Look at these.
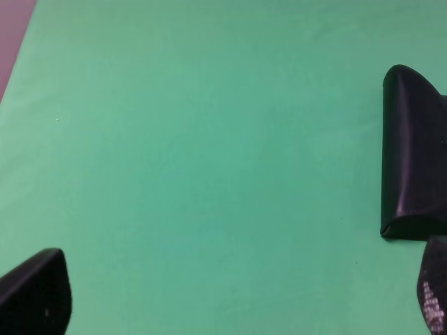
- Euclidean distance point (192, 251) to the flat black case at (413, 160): 19 cm
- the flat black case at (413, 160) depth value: 35 cm
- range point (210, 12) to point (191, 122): 17 cm
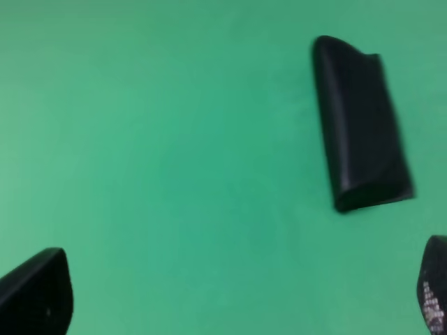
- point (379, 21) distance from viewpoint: 46 cm
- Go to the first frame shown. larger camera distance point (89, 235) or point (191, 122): point (191, 122)
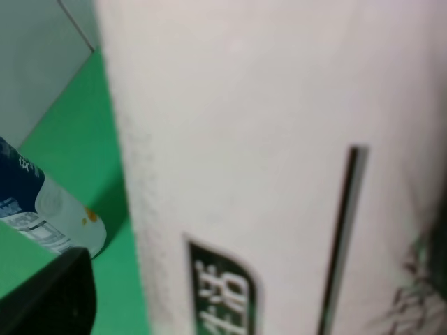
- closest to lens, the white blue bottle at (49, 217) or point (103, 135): the white blue bottle at (49, 217)
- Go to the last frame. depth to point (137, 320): 35 cm
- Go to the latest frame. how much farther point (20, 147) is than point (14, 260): 10 cm
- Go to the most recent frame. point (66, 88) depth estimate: 56 cm
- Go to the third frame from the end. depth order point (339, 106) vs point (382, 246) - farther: point (339, 106)
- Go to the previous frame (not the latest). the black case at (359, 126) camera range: 35 cm
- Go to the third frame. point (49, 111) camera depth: 54 cm
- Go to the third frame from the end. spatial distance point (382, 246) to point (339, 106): 15 cm
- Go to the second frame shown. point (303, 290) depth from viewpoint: 33 cm
